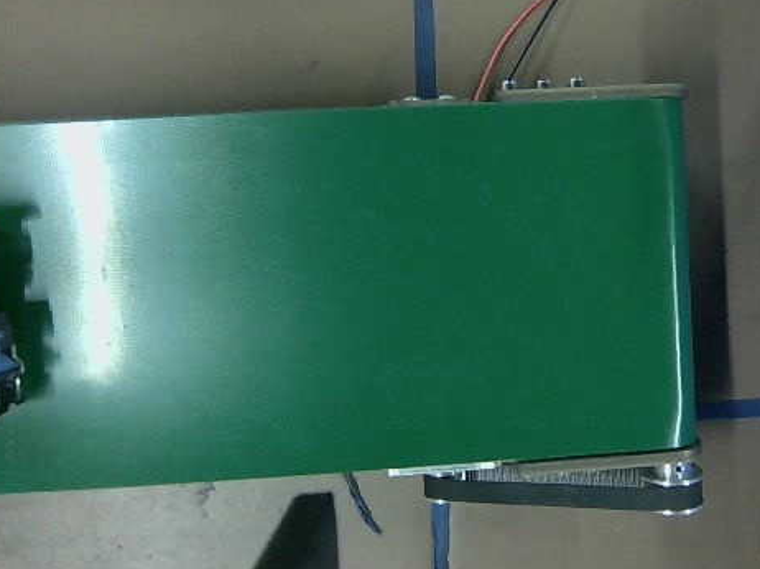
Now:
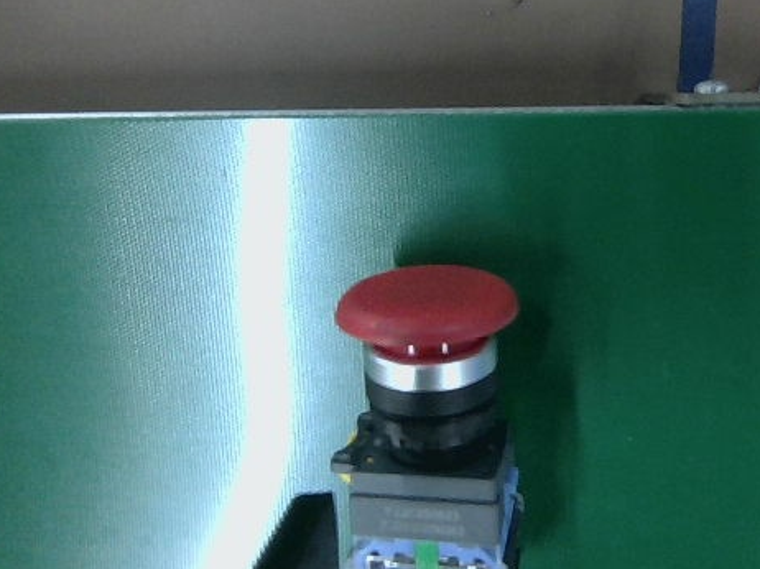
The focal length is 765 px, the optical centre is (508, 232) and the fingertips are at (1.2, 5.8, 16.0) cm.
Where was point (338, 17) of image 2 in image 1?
[195, 74]
